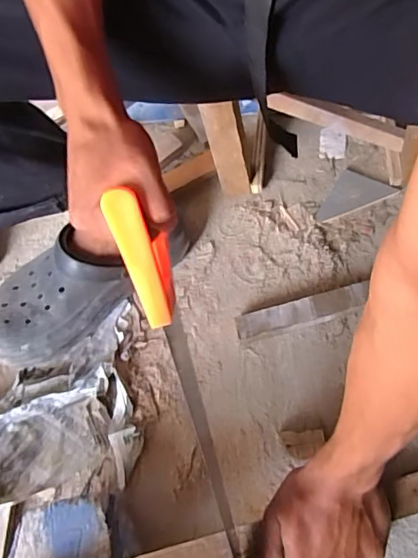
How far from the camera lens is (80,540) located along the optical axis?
505 millimetres

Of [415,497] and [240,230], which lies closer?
[415,497]

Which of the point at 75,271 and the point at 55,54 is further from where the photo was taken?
the point at 75,271

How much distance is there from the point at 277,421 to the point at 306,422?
3.3 centimetres

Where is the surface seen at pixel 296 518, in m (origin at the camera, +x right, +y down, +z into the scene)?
(0.075, 0.193, 0.420)

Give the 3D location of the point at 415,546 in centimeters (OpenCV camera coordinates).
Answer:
(18.6, 23.5, 44.2)

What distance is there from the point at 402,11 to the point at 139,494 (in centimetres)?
52.3

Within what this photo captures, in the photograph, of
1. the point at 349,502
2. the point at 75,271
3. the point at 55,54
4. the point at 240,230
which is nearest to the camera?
the point at 55,54

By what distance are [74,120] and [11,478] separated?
1.384 feet

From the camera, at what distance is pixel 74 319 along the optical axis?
0.63 metres

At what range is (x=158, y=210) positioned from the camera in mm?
346

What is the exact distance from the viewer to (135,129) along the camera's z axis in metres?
0.35

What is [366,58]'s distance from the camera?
0.33 m

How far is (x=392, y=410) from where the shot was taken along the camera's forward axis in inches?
11.81

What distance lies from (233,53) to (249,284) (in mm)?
314

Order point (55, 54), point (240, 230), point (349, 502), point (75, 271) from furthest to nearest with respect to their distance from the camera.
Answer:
1. point (240, 230)
2. point (75, 271)
3. point (349, 502)
4. point (55, 54)

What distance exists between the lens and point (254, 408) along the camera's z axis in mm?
588

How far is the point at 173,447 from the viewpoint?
1.937 ft

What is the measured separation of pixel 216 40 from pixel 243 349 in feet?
1.16

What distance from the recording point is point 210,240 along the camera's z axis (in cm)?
69.4

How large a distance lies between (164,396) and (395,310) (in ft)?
1.33

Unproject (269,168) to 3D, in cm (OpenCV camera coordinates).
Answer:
(9.3, -16.5, 72.5)

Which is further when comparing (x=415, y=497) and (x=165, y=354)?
(x=165, y=354)
